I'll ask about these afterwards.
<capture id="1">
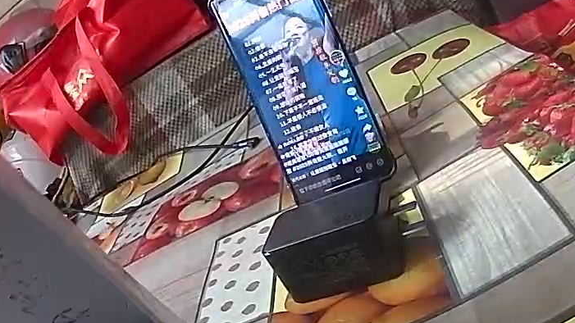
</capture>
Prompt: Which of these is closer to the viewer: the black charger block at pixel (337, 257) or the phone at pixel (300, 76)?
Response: Closer: the black charger block

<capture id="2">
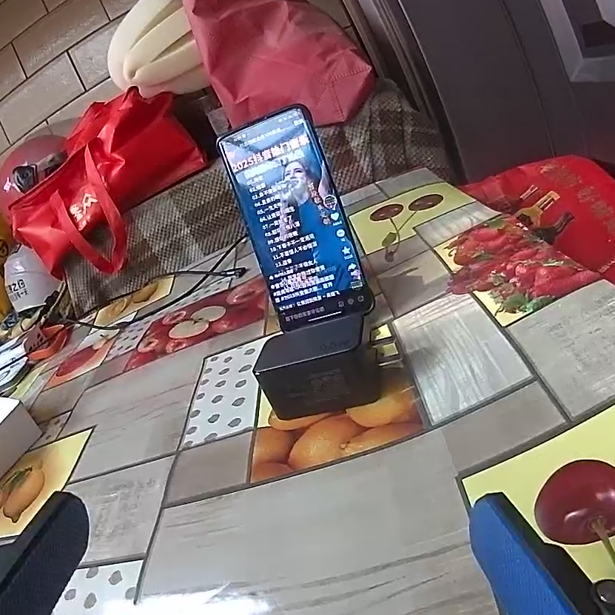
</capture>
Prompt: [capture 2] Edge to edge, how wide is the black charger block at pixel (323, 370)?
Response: Probably around 7.0cm.

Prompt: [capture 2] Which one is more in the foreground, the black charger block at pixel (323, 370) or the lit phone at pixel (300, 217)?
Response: Pretty sure it's the black charger block.

